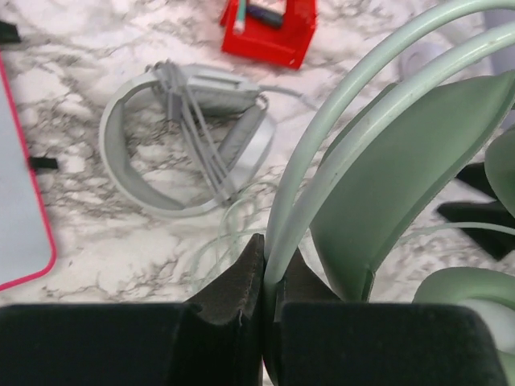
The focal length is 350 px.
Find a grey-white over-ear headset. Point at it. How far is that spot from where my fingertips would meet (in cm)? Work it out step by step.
Where the fingertips would meet: pixel (275, 241), depth ≈ 14.9 cm
Grey-white over-ear headset: pixel (199, 92), depth ≈ 39.5 cm
Ahead = object depth - fingertip depth = 39.5 - 14.9 = 24.6 cm
Right of the fingertips ≈ -9.8 cm
Down from the fingertips ≈ -13.8 cm
Straight-line distance = sqrt(ahead^2 + right^2 + down^2) = sqrt(24.6^2 + (-9.8)^2 + (-13.8)^2) = 29.9 cm
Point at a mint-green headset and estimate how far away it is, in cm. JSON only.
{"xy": [415, 136], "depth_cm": 10.9}
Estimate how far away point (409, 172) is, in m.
0.105
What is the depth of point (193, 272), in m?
0.460
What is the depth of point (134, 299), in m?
0.431
